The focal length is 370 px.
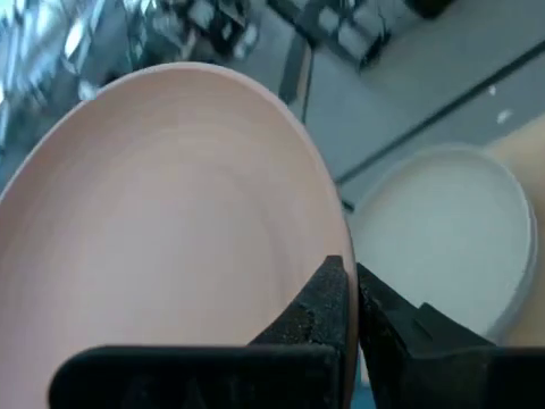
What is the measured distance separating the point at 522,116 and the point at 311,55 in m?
2.439

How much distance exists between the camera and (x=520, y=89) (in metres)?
1.383

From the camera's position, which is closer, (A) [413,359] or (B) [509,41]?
(A) [413,359]

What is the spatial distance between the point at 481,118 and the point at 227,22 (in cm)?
410.4

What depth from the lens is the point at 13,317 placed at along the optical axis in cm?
18.2

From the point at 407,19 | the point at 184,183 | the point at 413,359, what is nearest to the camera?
the point at 413,359

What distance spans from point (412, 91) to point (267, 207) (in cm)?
206.1

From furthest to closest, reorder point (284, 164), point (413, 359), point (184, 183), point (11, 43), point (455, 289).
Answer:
point (11, 43) → point (455, 289) → point (184, 183) → point (284, 164) → point (413, 359)

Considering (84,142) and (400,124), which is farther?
(400,124)

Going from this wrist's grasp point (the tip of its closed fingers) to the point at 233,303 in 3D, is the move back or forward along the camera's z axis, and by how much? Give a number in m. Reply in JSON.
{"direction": "forward", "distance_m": 0.038}

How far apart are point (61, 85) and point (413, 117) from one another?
3852mm

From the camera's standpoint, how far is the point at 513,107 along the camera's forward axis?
1.377 meters

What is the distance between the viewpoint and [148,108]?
0.559ft

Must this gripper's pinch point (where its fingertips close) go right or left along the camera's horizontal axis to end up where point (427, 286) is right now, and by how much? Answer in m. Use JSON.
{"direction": "right", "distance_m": 0.119}

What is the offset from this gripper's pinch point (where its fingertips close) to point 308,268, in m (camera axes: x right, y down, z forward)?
(-0.009, 0.002, 0.015)

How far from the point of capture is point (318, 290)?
3.19 inches

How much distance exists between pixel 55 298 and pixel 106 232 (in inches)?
1.54

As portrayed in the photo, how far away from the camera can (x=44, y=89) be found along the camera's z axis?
4091 mm

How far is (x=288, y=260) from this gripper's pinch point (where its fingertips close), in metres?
0.029

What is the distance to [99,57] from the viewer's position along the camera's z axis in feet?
13.987

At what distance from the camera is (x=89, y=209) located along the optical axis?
0.613 feet

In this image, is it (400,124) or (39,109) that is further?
(39,109)

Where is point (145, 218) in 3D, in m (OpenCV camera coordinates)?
(-0.057, 0.007, 0.174)

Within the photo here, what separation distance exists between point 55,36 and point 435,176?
4.729 meters

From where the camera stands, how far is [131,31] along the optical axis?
14.237 feet

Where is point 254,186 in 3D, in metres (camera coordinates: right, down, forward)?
(-0.006, -0.007, 0.145)

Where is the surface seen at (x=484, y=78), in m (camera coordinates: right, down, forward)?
(0.949, -0.563, 1.564)
